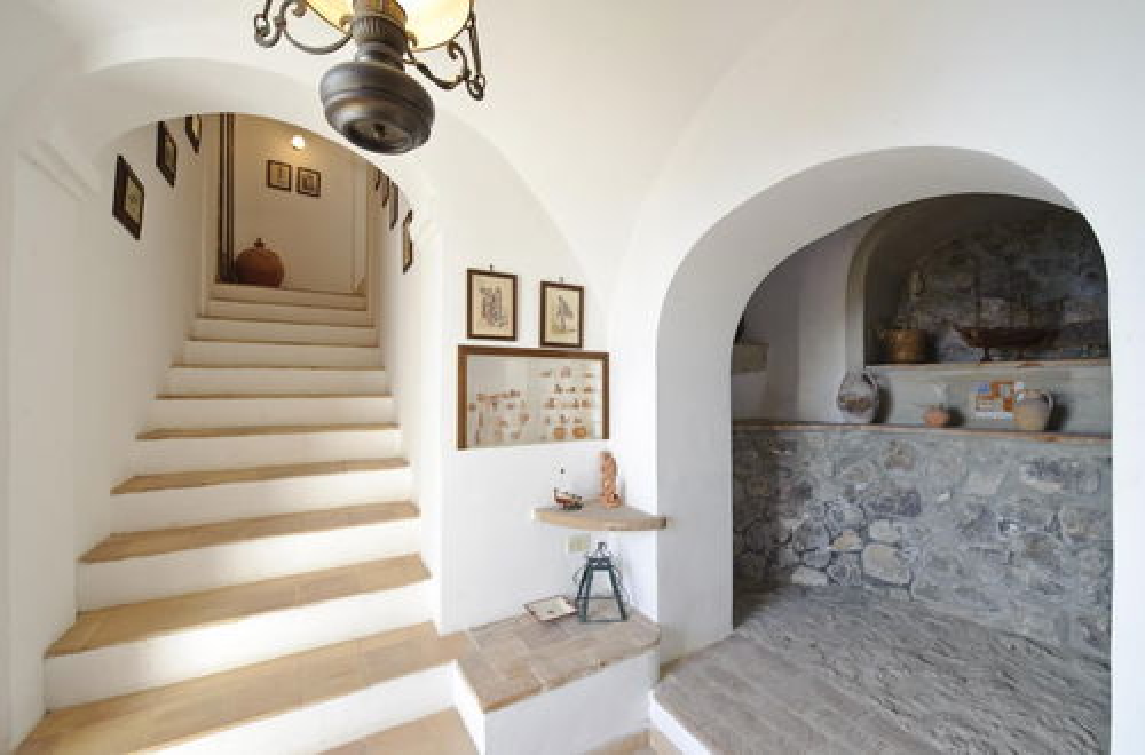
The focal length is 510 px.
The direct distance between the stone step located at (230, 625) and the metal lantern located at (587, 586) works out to 3.8 ft.
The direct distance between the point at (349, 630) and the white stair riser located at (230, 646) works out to 1.1 ft.
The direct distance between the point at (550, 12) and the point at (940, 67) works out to 3.4 ft.
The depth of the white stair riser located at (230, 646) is 5.2 ft.
